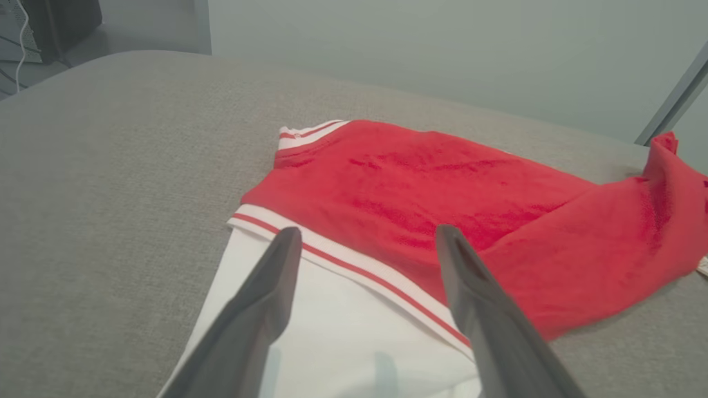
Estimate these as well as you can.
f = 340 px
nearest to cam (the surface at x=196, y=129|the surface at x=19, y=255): the surface at x=19, y=255
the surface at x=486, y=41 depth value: 650mm
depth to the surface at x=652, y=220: 217mm
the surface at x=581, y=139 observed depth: 385mm
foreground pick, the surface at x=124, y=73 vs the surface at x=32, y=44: the surface at x=124, y=73
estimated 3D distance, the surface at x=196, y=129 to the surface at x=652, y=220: 335mm
